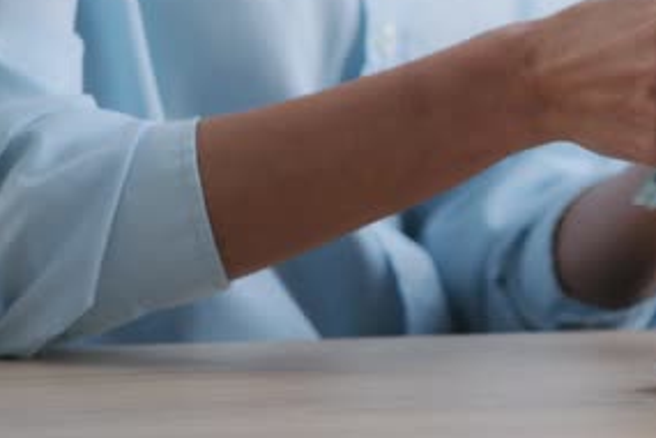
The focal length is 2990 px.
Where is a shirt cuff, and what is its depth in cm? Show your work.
Location: (157, 233)
Endpoints: (132, 319), (187, 121)
Size in pixels = √((187 - 132)² + (319 - 121)²) = 205 px
Physical size ≈ 7.9 cm
Distance = focal length × physical size / size in pixels = 2990 × 7.9 / 205 = 115.2 cm
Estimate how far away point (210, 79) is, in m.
1.317
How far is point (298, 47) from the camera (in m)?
1.334
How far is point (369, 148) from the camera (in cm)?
114.5
